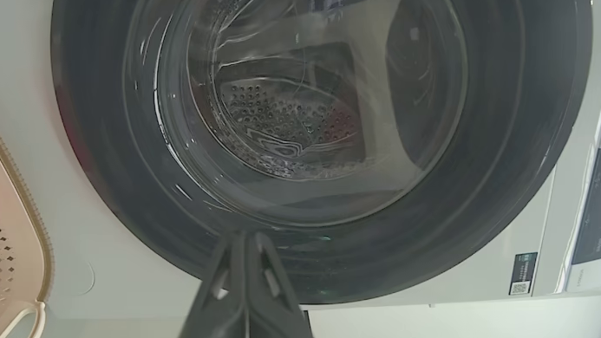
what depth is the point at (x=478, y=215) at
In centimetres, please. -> 40.8 centimetres
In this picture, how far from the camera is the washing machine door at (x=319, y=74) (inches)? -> 15.9 inches
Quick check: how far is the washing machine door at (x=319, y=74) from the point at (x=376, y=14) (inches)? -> 2.7 inches
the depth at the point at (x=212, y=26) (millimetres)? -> 369 millimetres
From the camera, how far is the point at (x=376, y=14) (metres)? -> 0.372 metres
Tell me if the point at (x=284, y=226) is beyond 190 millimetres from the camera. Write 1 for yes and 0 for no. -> 1
